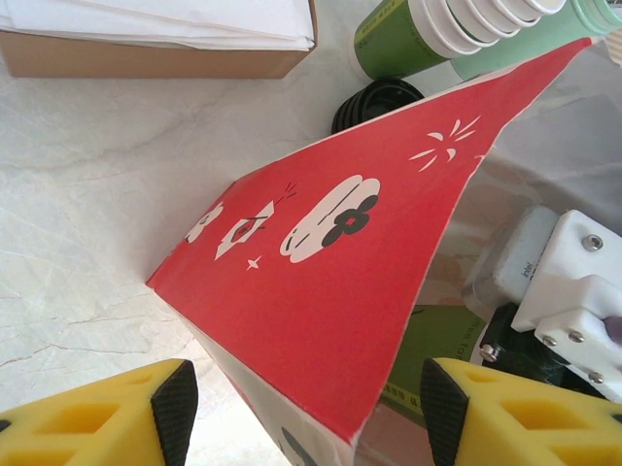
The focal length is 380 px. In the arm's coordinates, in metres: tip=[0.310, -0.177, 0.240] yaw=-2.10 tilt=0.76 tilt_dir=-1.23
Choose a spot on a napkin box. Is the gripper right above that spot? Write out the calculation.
Napkin box: pixel (31, 55)
Where the gripper would land: (149, 309)
Gap right in the image: about -0.077 m
Gap up in the image: about 0.155 m
Image right, in the arm's axes = (cos(yaw), sin(yaw)) = (cos(-2.10), sin(-2.10)) = (-0.505, -0.863)
Image up, in the arm's axes = (-sin(yaw), cos(yaw)) = (0.863, -0.505)
Move = gap right * image right + gap up * image up = -0.077 * (-0.505, -0.863) + 0.155 * (0.863, -0.505) = (0.173, -0.012) m
Target = tip + move = (0.310, -0.177) + (0.173, -0.012) = (0.483, -0.189) m
Distance to move = sqrt(0.173^2 + (-0.012)^2) = 0.173 m
Lined up (within 0.02 m)? 0.173 >= 0.02, so no
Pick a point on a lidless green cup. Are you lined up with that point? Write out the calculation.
Lidless green cup: pixel (398, 44)
Where the gripper would land: (149, 309)
Gap right in the image: about 0.181 m
Gap up in the image: about 0.222 m
Image right, in the arm's axes = (cos(yaw), sin(yaw)) = (cos(-2.10), sin(-2.10)) = (-0.505, -0.863)
Image up, in the arm's axes = (-sin(yaw), cos(yaw)) = (0.863, -0.505)
Move = gap right * image right + gap up * image up = 0.181 * (-0.505, -0.863) + 0.222 * (0.863, -0.505) = (0.100, -0.268) m
Target = tip + move = (0.310, -0.177) + (0.100, -0.268) = (0.410, -0.445) m
Distance to move = sqrt(0.100^2 + (-0.268)^2) = 0.286 m
Lined up (within 0.02 m)? 0.286 >= 0.02, so no
